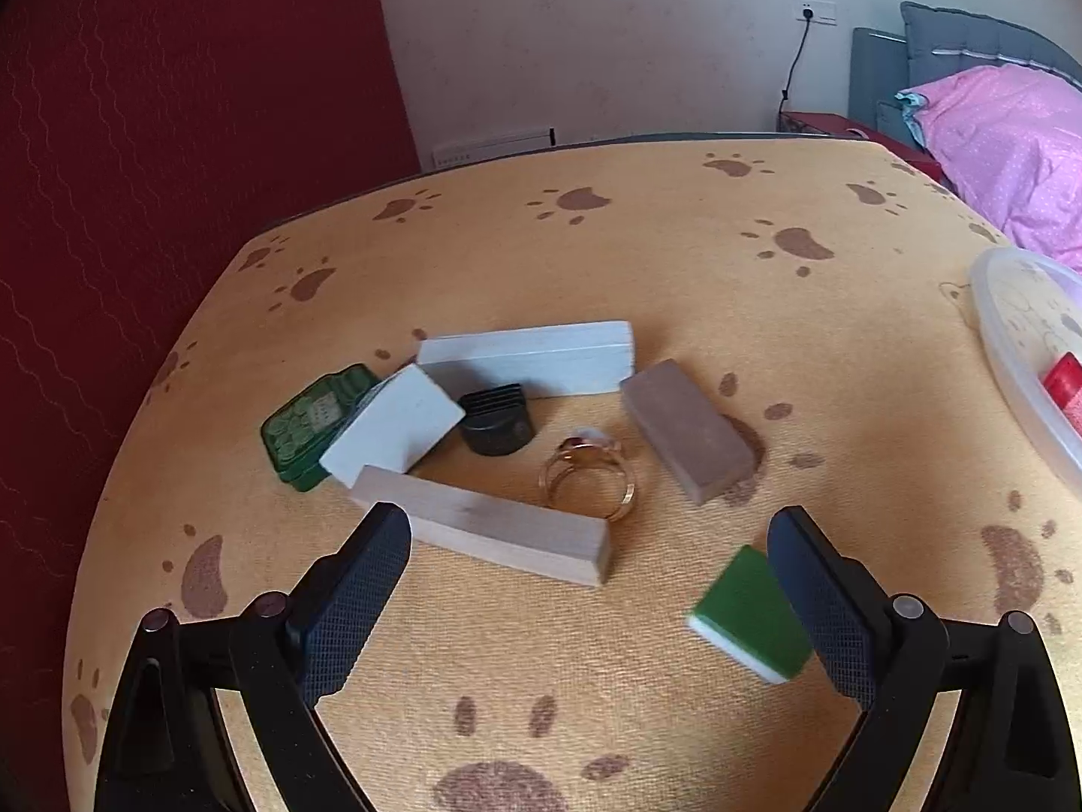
> Is the brown block at (x=686, y=432) more than 0.01 m wide from edge to edge? Yes or no?
yes
> to bring the brown block at (x=686, y=432) to the green tile at (x=750, y=612), closer to camera or farther from camera?
closer
> From the camera's view, to reach the green tile at (x=750, y=612), which way must the green tin at (x=312, y=428) travel horizontally?
right
> In camera terms, the target is the long wooden block at (x=489, y=533): what left/right, up/down and forward/back move should the white block at (x=530, y=357) make to get there? (Unit: metres)
left: 0.007 m, down: 0.055 m, back: 0.053 m
> Would a person carrying the green tile at (x=750, y=612) over to the white tile at (x=395, y=428) have to move it toward the right or the left side of the photo?
left
